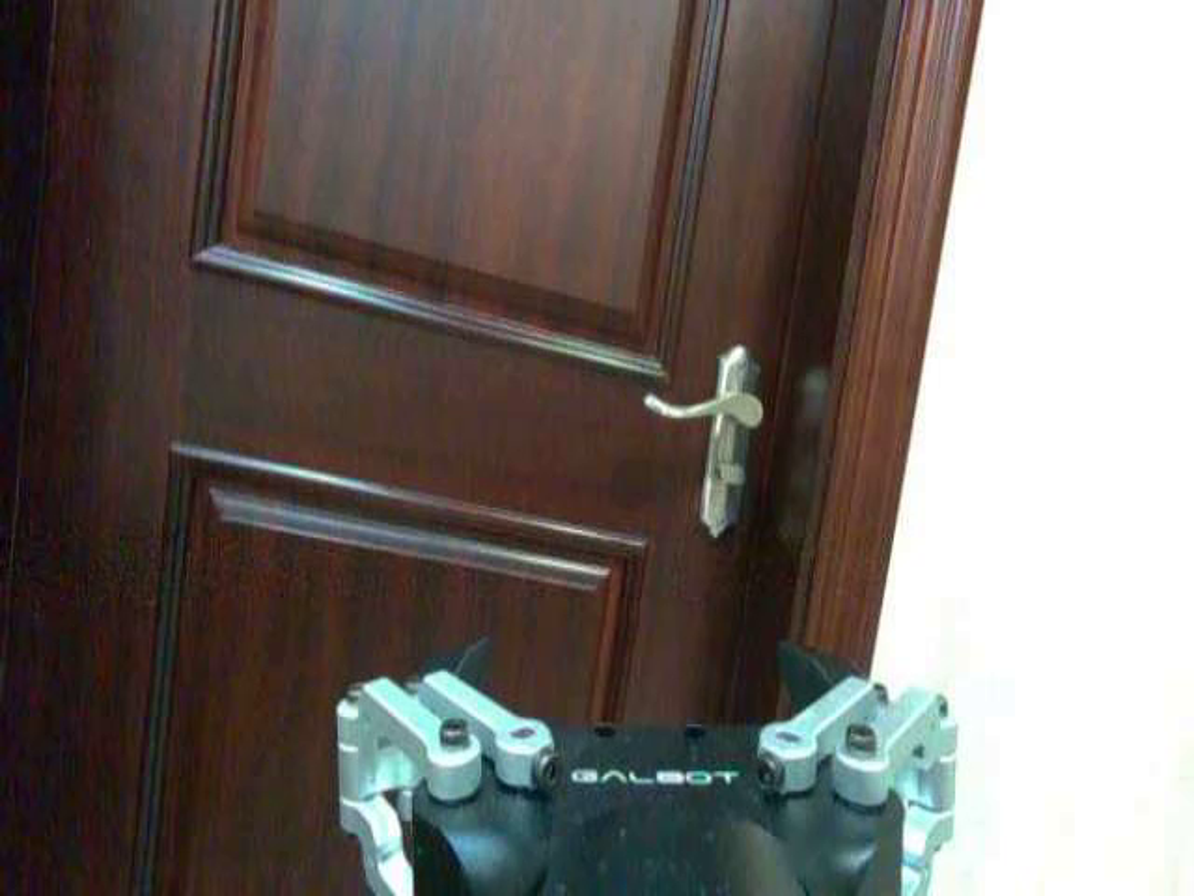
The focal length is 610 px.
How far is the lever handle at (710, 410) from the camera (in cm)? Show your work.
True size ≈ 11.8 cm
Edges: (652, 410), (762, 410)
Size in the image = 762 − 652 = 110 px
Distance = focal length × true size / size in the image = 610 × 11.8 / 110 = 65.4 cm
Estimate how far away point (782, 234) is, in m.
0.653
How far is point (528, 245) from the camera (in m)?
0.612
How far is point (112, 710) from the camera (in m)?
0.577
